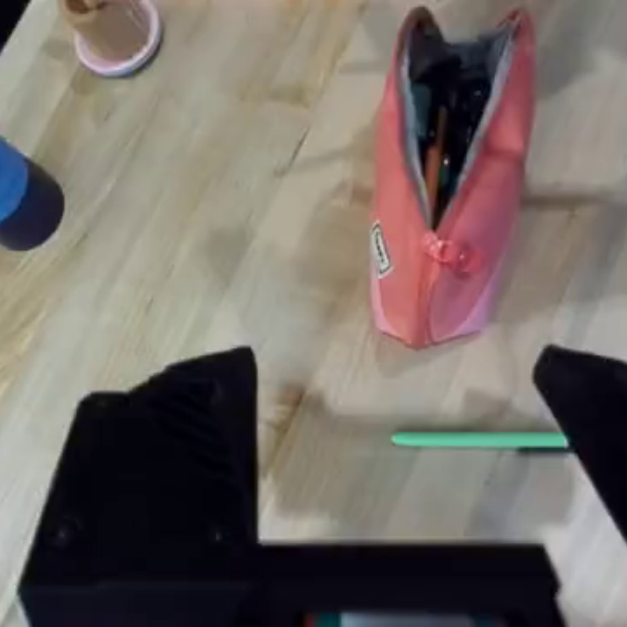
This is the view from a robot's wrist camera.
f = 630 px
Longest side of the bag — how long?
Options: 46.4 cm | 22.0 cm

22.0 cm

I'd like the distance from the camera to the green pen.
Options: 23.6 cm | 44.5 cm | 12.5 cm | 6.7 cm

44.5 cm

The bag — how wide is it in reality?
Options: 9.5 cm | 5.6 cm

9.5 cm

Tell me the distance between the camera and the bag.
Options: 26.1 cm | 8.3 cm | 14.7 cm | 46.4 cm

46.4 cm

